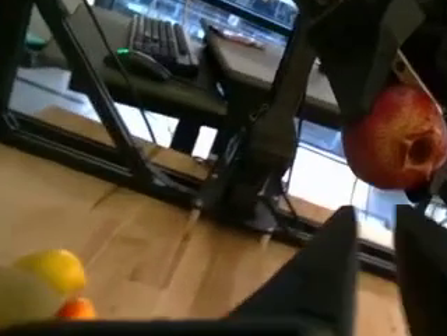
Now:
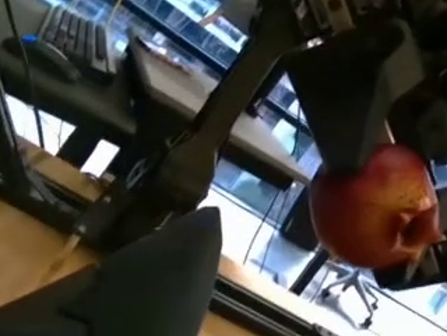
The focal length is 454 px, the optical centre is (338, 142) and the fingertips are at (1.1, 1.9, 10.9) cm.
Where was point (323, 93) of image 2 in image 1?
[338, 52]
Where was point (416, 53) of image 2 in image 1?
out of view
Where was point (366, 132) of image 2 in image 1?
[369, 79]
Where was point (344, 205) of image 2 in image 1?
[363, 141]
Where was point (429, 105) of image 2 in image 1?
[441, 39]
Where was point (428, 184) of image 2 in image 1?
[435, 110]
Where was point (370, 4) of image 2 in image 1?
out of view
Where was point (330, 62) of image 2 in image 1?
[339, 25]
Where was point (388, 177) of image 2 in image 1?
[391, 112]
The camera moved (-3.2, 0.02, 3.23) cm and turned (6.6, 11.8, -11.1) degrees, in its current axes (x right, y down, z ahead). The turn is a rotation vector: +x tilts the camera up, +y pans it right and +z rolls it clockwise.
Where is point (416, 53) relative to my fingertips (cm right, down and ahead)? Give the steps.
Match in image 1: out of view, so can't triangulate
Estimated depth ≈ 19.8 cm
Right of the camera = (x - centre x) × depth / focal length = (416 - 338) × 19.8 / 454 = 3.4 cm
Down from the camera = (y - centre y) × depth / focal length = (53 - 142) × 19.8 / 454 = -3.9 cm
Offset = (right, down, depth) - fingertips = (3.4, -3.9, 19.8) - (1.1, 1.9, 10.9) = (2.3, -5.8, 8.9) cm
Would the fingertips close on that exact spot? no
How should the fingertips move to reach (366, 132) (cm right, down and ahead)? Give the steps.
Match in image 1: (369, 79)
Lens distortion: small
With the camera's turn undone = (369, 79) rotated by (-6.6, -11.8, 11.1) degrees = (282, 129)
Shift in x = 282 - 366 = -84 px
Pixels from centre = 282 - 338 = -56 px
Depth = (focal length × move right - pixels from centre × move ahead) / shift = (454 × (-3.2) - (-56) × 3.23) / (-84) = (-1452.8 - (-180.88)) / (-84) = -1271.92 / (-84) = 15.1 cm
Right of the camera = (x - centre x) × depth / focal length = (366 - 338) × 15.1 / 454 = 0.9 cm
Down from the camera = (y - centre y) × depth / focal length = (132 - 142) × 15.1 / 454 = -0.3 cm
Offset = (right, down, depth) - fingertips = (0.9, -0.3, 15.1) - (1.1, 1.9, 10.9) = (-0.2, -2.2, 4.2) cm
Would the fingertips close on that exact spot? no
